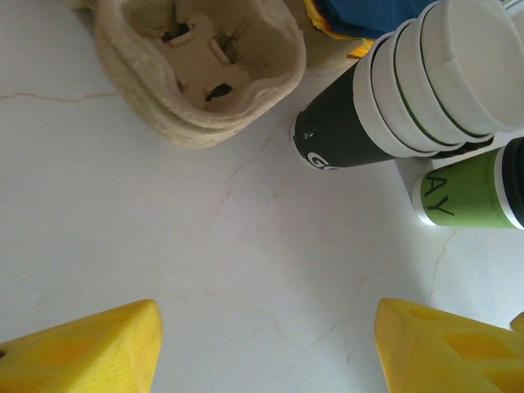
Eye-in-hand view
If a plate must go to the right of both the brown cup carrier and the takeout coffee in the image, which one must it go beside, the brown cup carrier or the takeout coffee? the takeout coffee
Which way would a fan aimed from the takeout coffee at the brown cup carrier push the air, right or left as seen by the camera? left
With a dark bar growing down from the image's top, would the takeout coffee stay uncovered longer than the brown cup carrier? yes
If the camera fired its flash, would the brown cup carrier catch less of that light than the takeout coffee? no
